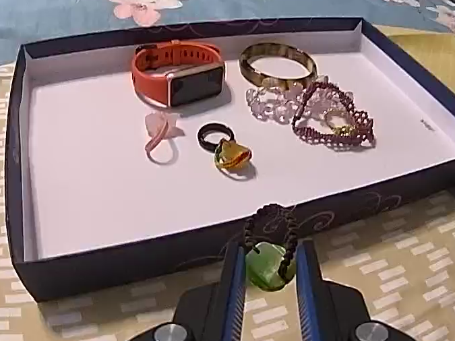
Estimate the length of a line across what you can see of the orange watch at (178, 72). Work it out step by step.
Actual span ≈ 6.2 cm
Opposite edges: (132, 79), (224, 66)
Span in the image = √((224 - 132)² + (79 - 66)²) = 93 px
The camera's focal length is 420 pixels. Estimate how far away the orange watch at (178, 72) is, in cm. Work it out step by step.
Depth = focal length × actual span / span in the image = 420 × 6.2 / 93 = 28.0 cm
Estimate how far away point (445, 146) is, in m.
0.292
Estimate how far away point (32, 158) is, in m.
0.214
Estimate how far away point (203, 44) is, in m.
0.306
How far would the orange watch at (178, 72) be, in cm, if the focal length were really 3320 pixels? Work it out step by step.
Depth = focal length × actual span / span in the image = 3320 × 6.2 / 93 = 221.3 cm
